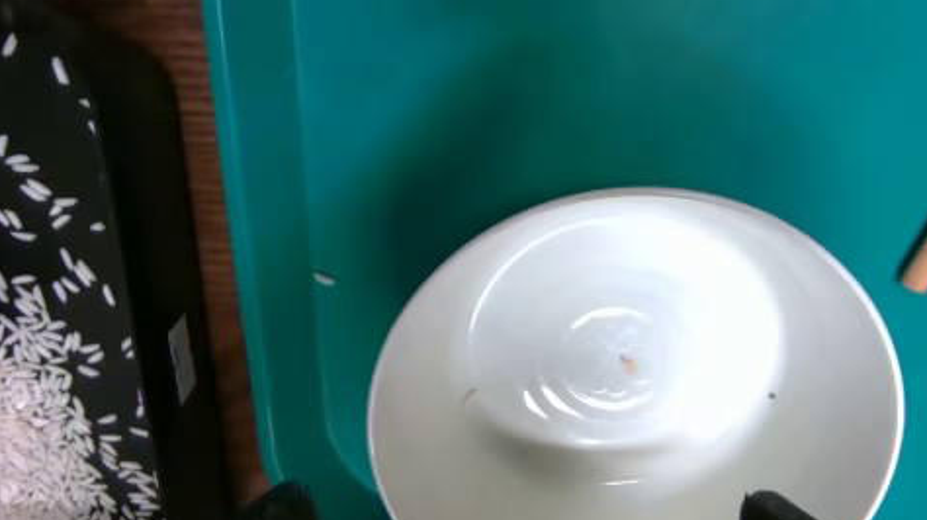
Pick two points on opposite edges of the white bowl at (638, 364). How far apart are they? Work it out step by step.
True size: about 11.5 cm
Opposite edges: (370, 414), (902, 414)
Apparent size = 902 - 370 = 532 px
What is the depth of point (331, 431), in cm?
20.0
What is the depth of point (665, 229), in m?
0.169
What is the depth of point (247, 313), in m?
0.170
